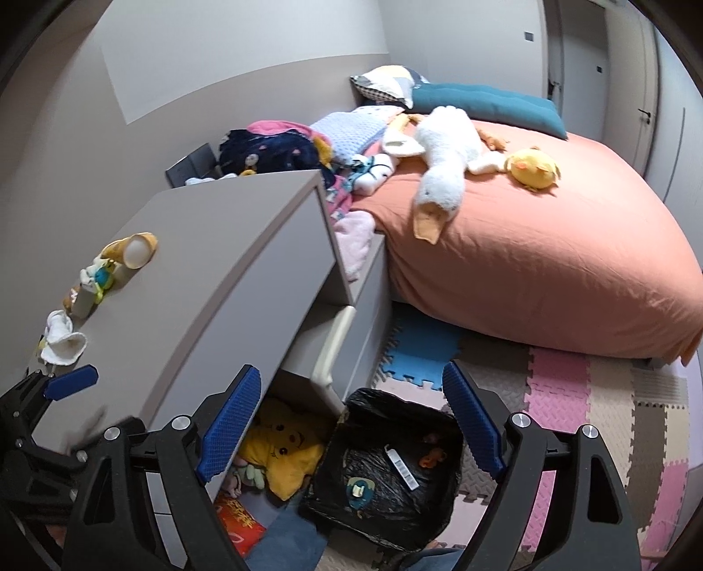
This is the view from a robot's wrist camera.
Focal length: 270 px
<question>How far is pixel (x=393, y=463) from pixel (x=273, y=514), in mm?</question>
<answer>435</answer>
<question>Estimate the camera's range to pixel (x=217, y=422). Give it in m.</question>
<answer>0.073</answer>
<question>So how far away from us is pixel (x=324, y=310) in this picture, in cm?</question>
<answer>60.4</answer>
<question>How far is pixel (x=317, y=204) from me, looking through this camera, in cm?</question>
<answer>38.9</answer>
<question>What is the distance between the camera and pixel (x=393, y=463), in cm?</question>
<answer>68.3</answer>
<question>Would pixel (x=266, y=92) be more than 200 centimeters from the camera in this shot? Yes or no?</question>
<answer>No.</answer>
